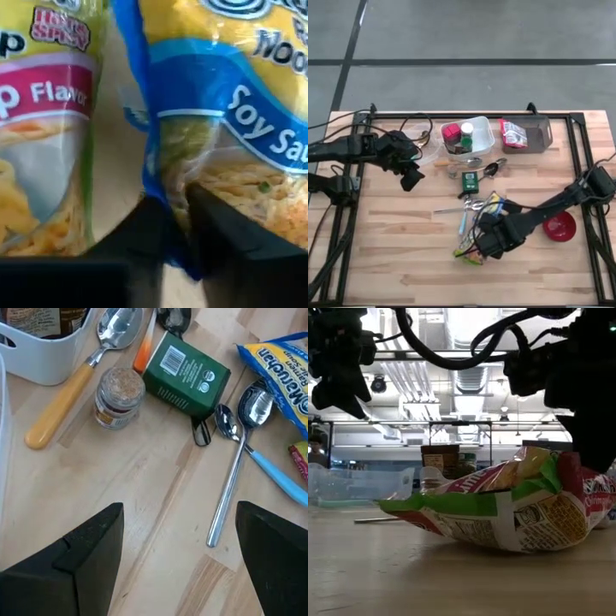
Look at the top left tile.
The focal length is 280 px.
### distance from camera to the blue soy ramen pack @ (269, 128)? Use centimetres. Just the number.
8.4

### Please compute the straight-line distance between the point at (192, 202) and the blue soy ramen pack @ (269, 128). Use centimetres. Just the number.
3.3

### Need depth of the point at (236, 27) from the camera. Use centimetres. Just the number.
7.8

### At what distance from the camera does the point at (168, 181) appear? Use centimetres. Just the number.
8.8

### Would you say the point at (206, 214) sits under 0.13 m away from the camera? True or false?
true

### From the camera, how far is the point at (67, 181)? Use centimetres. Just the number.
8.7

